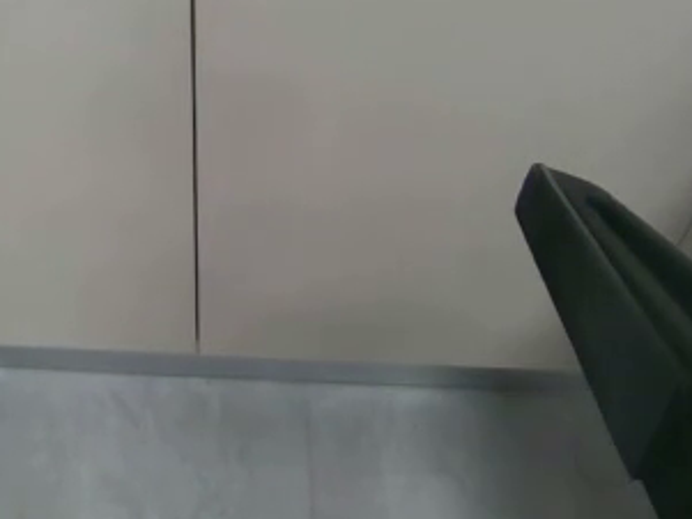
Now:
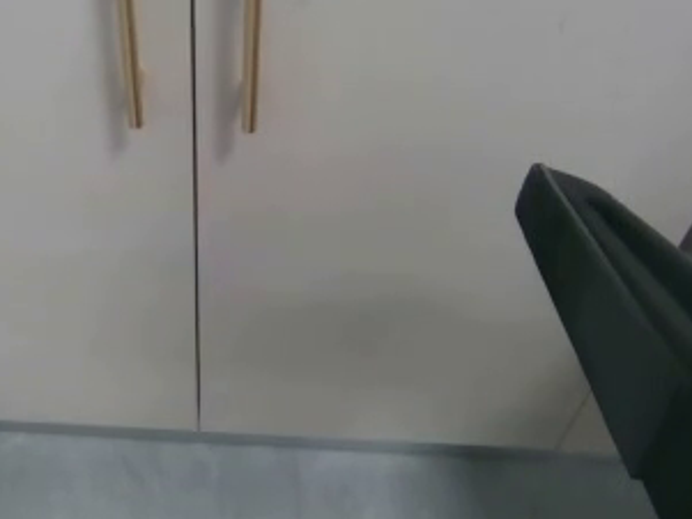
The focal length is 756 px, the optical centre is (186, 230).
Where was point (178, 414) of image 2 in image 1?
[175, 337]
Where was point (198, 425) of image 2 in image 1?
[198, 347]
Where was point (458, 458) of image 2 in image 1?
[485, 390]
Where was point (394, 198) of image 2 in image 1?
[428, 38]
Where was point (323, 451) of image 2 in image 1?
[336, 386]
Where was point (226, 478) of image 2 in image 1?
[228, 415]
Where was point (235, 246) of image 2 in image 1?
[240, 108]
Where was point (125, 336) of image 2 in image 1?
[113, 232]
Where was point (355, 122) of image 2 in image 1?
out of view
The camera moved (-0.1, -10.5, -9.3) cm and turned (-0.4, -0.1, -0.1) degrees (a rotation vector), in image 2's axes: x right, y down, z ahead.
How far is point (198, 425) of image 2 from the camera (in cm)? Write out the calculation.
Same point in image 1: (198, 347)
Lens distortion: small
Without the rotation = (198, 347) rotated by (0.4, 0.1, 0.1) degrees = (199, 342)
Parallax in y = 342 − 425 = -83 px
Pixels from centre = 342 − 230 = 112 px
Depth = (focal length × move down − pixels from centre × move ahead) ÷ parallax = (756 × (-10.5) − 112 × (-9.3)) ÷ (-83) = (-7938 − (-1041.6)) ÷ (-83) = -6896.4 ÷ (-83) = 83.1 cm
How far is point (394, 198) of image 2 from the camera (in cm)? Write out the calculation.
Same point in image 1: (428, 38)
Lens distortion: small
Without the rotation = (428, 38) rotated by (0.4, 0.1, 0.1) degrees = (430, 33)
Parallax in y = 33 − 198 = -165 px
Pixels from centre = 33 − 230 = -197 px
Depth = (focal length × move down − pixels from centre × move ahead) ÷ parallax = (756 × (-10.5) − (-197) × (-9.3)) ÷ (-165) = (-7938 − 1832.1) ÷ (-165) = -9770.1 ÷ (-165) = 59.2 cm
